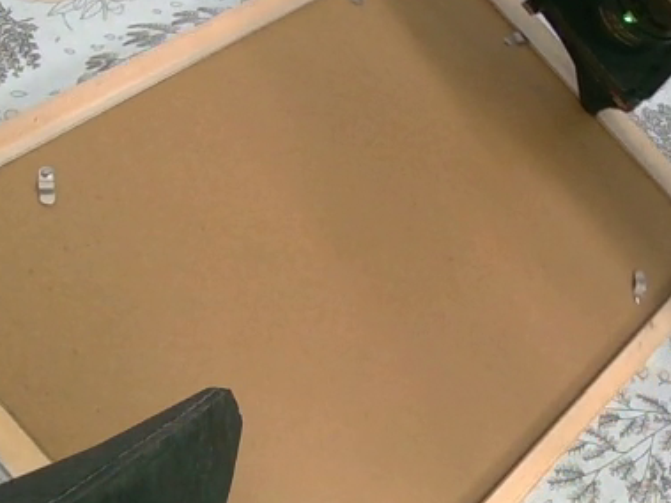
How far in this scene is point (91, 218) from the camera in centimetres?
44.3

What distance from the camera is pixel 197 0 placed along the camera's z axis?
1.688ft

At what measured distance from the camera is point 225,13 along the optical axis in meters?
0.512

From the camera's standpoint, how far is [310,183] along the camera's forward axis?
475 millimetres

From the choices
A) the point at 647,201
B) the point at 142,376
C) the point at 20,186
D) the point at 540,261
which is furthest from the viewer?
the point at 647,201

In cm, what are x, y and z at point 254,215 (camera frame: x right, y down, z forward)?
(-4.5, -2.0, 46.1)

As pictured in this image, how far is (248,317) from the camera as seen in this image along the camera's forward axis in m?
0.436

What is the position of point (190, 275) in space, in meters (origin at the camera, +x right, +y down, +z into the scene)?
(-0.077, 0.014, 0.440)

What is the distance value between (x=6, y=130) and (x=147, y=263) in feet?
0.344

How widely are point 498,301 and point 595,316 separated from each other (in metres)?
0.070

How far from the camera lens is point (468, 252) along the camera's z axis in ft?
1.563

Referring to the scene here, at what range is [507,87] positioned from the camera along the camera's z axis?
1.756 ft

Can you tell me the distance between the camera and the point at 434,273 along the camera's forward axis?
0.465 m

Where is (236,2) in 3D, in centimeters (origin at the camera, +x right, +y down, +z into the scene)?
(-6.1, -16.0, 52.0)

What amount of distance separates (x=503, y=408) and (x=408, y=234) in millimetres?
121

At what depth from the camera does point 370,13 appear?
0.535 meters

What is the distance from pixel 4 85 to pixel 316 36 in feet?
0.604

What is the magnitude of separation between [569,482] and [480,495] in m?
0.062

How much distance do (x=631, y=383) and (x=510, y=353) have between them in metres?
0.090

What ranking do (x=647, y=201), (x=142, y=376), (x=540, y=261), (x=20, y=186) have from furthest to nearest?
(x=647, y=201)
(x=540, y=261)
(x=20, y=186)
(x=142, y=376)

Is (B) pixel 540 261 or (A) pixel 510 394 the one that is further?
(B) pixel 540 261

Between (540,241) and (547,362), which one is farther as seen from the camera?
(540,241)

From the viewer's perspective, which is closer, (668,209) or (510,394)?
(510,394)
